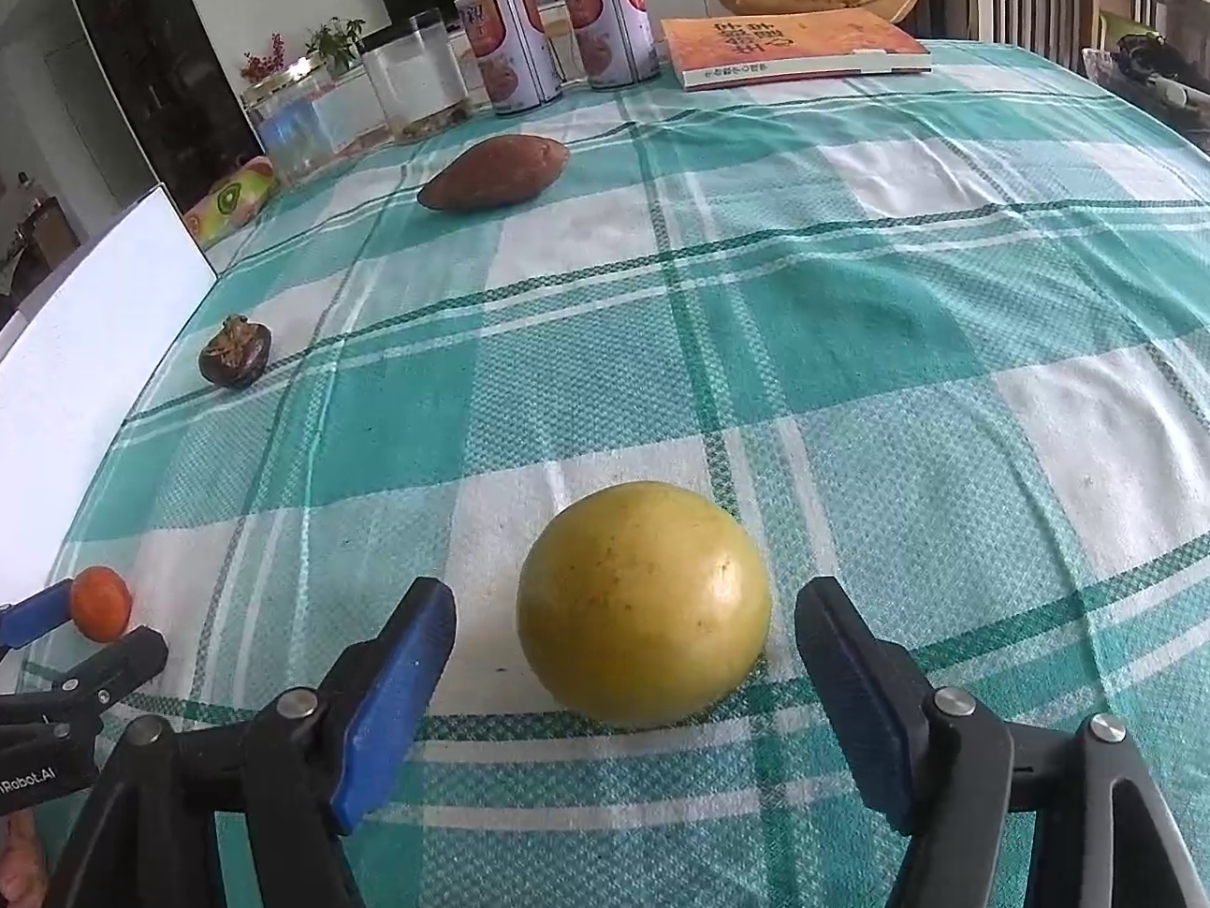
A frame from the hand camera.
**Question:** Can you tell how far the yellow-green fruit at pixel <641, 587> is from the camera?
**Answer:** 9.8 centimetres

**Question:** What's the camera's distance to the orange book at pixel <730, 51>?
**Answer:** 36.9 centimetres

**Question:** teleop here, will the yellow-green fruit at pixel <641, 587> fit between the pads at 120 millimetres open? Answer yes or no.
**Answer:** yes

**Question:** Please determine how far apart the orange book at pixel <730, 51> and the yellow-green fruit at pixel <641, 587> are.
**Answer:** 43.0 centimetres

